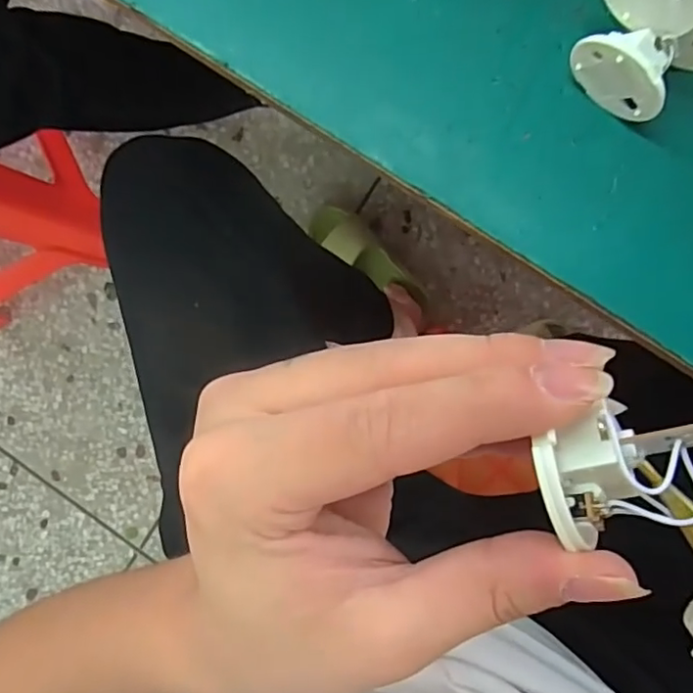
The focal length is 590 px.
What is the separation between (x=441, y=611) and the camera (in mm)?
127

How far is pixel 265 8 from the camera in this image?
275 mm

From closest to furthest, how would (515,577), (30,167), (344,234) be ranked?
(515,577) < (344,234) < (30,167)

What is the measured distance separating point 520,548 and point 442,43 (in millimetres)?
217

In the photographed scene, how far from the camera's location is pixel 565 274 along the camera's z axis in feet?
0.82

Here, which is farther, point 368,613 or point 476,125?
point 476,125

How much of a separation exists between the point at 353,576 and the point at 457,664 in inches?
8.37

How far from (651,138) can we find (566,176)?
0.114 feet

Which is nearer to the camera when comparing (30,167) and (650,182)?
(650,182)

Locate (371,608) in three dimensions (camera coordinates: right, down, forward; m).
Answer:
(0.006, 0.060, 0.131)

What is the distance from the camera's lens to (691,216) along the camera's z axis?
0.796 ft

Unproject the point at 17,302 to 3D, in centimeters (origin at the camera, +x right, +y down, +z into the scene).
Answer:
(-61.6, -7.7, 112.6)

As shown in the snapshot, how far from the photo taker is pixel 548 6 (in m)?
0.25

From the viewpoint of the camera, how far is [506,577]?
123 millimetres

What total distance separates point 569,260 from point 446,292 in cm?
74.8

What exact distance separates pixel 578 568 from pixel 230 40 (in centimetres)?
26.1

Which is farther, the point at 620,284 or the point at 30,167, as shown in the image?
the point at 30,167

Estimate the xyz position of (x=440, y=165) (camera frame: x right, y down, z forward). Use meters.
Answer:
(0.041, -0.076, 0.259)

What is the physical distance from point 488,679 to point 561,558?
227 mm

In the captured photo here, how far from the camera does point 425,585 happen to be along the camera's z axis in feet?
0.42

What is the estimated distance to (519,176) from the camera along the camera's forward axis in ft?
0.83

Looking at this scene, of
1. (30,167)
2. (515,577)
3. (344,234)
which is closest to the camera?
(515,577)

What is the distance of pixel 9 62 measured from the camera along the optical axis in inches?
25.48
